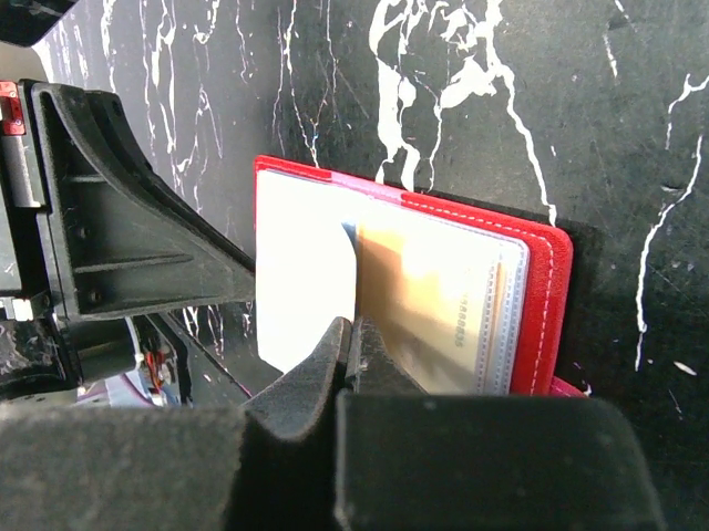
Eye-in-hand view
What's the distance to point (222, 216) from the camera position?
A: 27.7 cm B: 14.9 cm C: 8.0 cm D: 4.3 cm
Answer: A
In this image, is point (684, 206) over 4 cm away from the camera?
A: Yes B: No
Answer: A
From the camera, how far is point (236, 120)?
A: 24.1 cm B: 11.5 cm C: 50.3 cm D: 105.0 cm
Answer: A
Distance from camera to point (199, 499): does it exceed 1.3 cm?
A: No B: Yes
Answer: B
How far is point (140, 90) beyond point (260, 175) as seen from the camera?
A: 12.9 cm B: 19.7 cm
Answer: A
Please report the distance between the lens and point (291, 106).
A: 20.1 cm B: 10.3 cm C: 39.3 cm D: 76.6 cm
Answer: A
